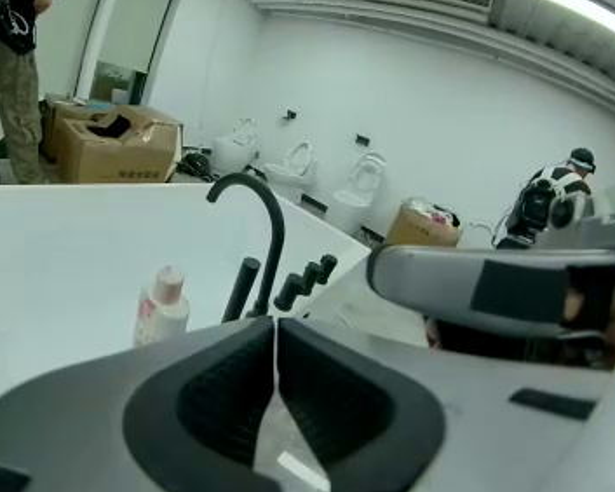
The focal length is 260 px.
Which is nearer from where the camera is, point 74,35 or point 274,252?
point 274,252

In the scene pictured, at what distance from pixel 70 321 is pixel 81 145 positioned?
1.255 m

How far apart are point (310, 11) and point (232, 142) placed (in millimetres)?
2324

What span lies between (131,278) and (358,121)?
3.172 meters

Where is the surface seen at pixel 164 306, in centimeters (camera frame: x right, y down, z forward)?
(-15.8, 7.3, 27.5)

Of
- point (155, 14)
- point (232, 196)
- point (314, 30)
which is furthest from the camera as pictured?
point (314, 30)

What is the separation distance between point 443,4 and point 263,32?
9.127ft

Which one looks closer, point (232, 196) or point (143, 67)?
point (232, 196)

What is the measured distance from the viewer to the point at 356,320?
1877 millimetres

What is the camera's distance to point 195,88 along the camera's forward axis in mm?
3143

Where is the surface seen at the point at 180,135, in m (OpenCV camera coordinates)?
(-1.068, -0.906, 1.905)

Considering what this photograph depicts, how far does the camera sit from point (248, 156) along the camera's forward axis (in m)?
3.608

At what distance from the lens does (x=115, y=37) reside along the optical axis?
6.417 ft

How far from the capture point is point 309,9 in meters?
2.658

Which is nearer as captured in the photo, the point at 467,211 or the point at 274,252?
the point at 274,252

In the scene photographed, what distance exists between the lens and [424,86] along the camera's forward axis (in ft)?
9.015

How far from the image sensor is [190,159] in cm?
290.1

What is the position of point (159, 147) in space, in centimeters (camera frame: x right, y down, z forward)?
(-117.4, -75.0, 177.5)

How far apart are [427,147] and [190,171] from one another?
2.946 m

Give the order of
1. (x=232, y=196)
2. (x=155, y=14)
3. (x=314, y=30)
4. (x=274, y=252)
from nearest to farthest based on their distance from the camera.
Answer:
(x=274, y=252) < (x=232, y=196) < (x=155, y=14) < (x=314, y=30)

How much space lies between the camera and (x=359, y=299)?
211.7 cm

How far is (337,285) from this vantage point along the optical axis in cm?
94.8

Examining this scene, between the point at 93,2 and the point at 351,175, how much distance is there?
3.675 m
